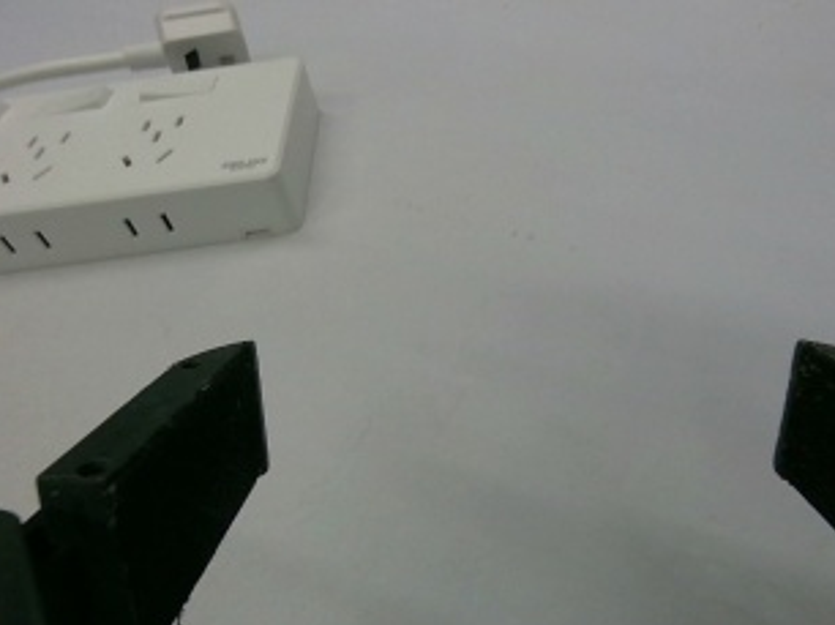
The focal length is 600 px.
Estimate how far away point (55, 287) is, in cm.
20.2
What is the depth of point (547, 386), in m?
0.156
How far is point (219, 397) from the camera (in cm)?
8.0
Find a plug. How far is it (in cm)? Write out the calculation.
Position in the image: (200, 31)
Edges: (162, 43), (240, 30)
Size in pixels = √((240 − 162)² + (43 − 30)²) = 79 px
True size ≈ 3.4 cm
Distance = focal length × true size / size in pixels = 600 × 3.4 / 79 = 25.8 cm
